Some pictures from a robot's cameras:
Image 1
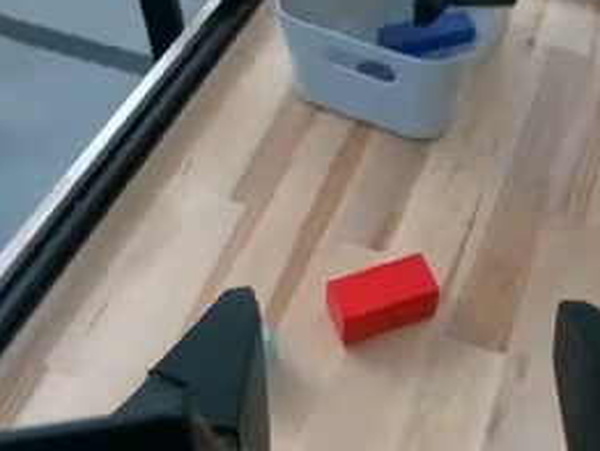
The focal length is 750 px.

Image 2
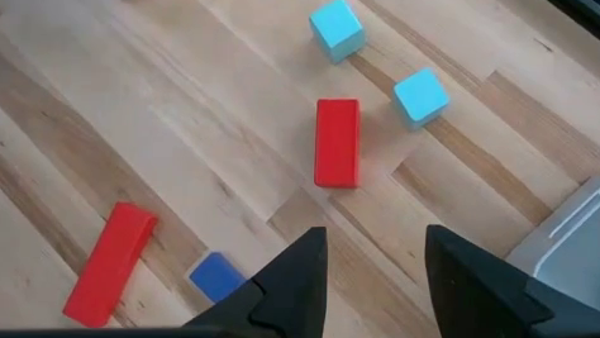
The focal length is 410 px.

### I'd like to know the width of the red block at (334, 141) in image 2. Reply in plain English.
To fit around the red block at (334, 141) in image 2, the fingers should spread 3.0 cm.

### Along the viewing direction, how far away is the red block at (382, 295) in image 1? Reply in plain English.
Looking through the camera, the red block at (382, 295) in image 1 is about 42.6 cm away.

